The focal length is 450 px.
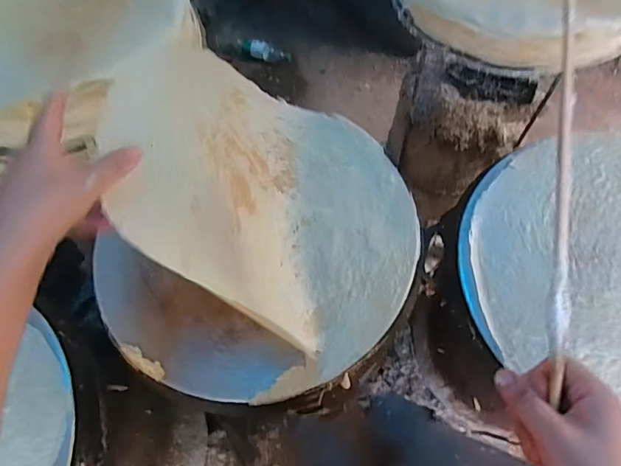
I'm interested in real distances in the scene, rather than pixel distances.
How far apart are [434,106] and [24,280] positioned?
2.582 feet

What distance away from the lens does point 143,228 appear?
0.35 m

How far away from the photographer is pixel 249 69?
178.5cm

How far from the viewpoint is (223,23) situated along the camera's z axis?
6.156 feet

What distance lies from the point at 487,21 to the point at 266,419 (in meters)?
1.06

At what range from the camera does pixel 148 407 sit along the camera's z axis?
0.61 metres

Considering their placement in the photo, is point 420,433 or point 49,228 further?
point 420,433

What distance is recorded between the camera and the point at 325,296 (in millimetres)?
482

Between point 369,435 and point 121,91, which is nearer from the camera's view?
point 121,91

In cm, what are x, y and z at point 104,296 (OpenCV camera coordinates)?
(-23.5, 7.3, 51.0)

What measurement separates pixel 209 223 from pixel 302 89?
144.5 cm

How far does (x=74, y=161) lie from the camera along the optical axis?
0.33 m

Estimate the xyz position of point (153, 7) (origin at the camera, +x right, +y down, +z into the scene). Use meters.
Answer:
(-0.220, -0.317, 0.631)

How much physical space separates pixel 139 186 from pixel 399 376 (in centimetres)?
71.4

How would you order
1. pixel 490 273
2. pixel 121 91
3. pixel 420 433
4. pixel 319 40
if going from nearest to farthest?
pixel 121 91 < pixel 490 273 < pixel 420 433 < pixel 319 40

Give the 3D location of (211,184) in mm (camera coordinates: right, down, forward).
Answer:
(-93, -45, 422)

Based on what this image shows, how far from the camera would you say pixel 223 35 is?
6.195ft

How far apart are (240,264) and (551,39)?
0.53m

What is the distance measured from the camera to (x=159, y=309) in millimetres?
489

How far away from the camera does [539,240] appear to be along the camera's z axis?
52.9cm

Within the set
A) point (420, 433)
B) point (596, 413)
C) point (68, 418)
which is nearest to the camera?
point (596, 413)

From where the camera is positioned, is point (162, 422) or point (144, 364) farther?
point (162, 422)

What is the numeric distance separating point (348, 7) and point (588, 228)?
1611mm
